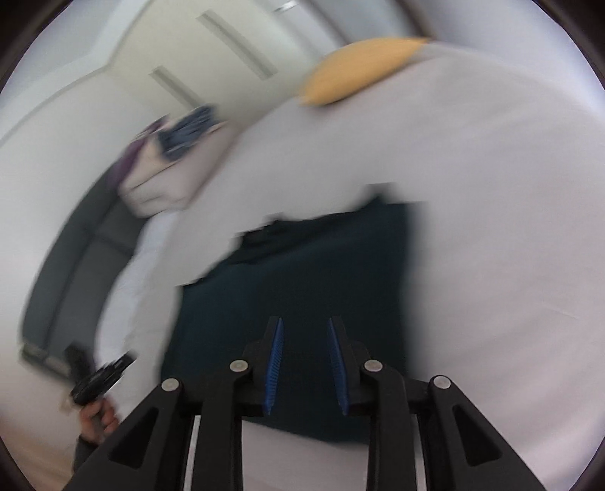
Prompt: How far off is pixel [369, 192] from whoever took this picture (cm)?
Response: Around 31.0 cm

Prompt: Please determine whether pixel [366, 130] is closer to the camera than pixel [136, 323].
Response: Yes

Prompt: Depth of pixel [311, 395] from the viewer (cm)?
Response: Around 20.1 cm

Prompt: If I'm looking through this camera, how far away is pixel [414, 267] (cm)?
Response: Around 21.2 cm

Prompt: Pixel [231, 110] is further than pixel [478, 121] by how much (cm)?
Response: Around 161.2 cm

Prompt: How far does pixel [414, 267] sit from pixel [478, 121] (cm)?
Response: Around 26.9 cm

